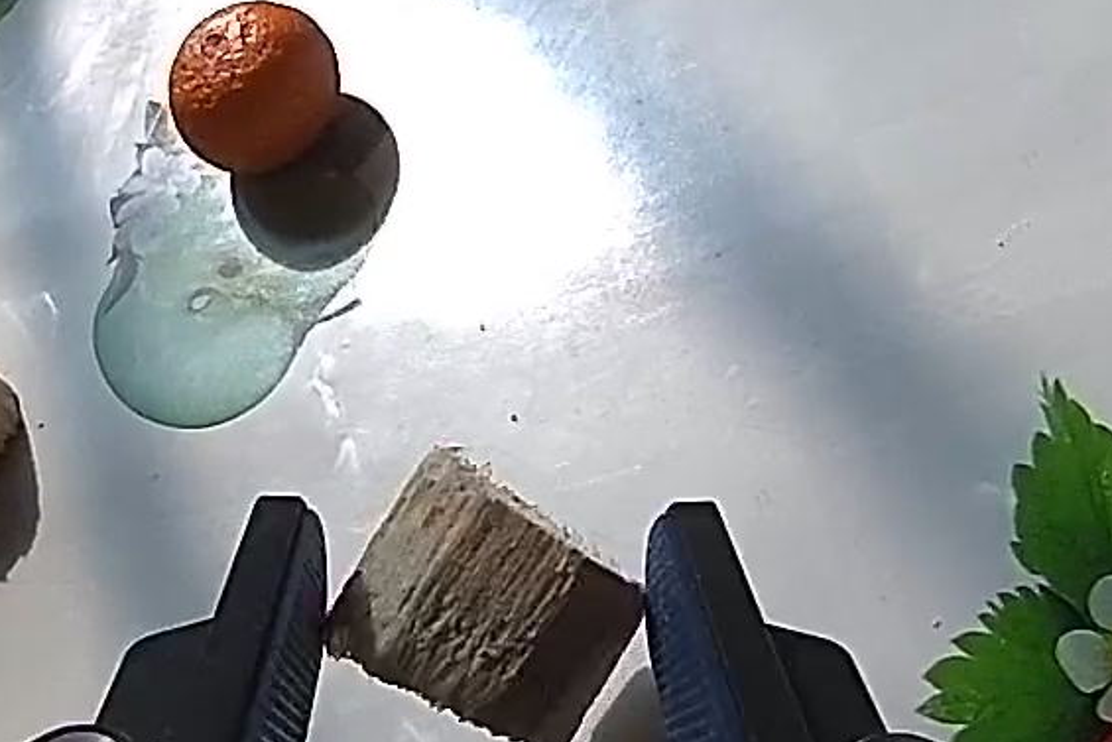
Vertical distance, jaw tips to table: 1.1 inches
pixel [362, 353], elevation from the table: 0.0 inches
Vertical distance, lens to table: 5.5 inches
